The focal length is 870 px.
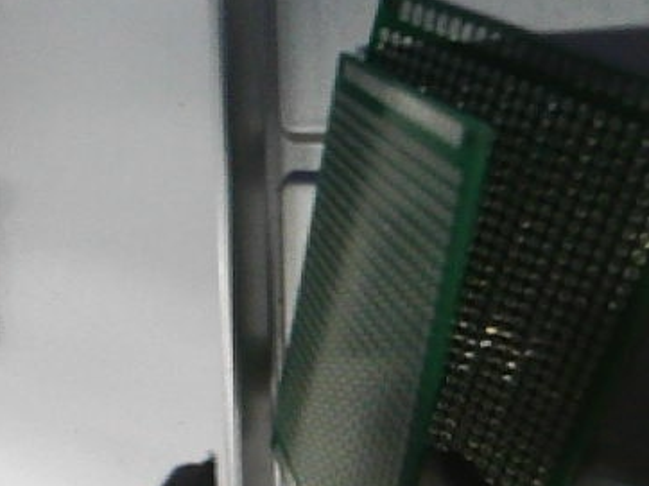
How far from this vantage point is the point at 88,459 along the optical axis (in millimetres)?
244

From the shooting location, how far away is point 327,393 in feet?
0.473

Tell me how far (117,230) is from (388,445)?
12.1 centimetres

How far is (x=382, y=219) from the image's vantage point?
12.5 cm

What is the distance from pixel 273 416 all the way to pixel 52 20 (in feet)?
0.393

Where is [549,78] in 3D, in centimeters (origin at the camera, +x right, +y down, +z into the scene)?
(3.3, -2.4, 13.2)

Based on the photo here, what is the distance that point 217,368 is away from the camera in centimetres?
19.9

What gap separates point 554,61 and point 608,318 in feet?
0.126

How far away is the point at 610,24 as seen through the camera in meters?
0.126

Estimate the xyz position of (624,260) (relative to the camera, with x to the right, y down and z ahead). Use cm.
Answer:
(4.3, 0.3, 12.7)

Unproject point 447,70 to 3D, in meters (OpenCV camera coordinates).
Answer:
(0.020, -0.028, 0.144)

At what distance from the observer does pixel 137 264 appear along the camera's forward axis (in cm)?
21.6

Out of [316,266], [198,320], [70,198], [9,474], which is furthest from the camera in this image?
[9,474]

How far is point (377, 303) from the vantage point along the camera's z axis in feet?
0.412

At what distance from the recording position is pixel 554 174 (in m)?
0.133

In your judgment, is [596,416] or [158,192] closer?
[596,416]

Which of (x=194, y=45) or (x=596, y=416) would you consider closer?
(x=596, y=416)

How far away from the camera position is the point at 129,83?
0.208 m

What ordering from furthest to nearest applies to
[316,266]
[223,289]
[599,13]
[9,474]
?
[9,474] > [223,289] > [316,266] > [599,13]

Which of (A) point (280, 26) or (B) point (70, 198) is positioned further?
(B) point (70, 198)

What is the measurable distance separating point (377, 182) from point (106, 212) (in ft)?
0.376

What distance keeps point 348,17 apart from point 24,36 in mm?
118

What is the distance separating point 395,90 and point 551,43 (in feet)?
0.087
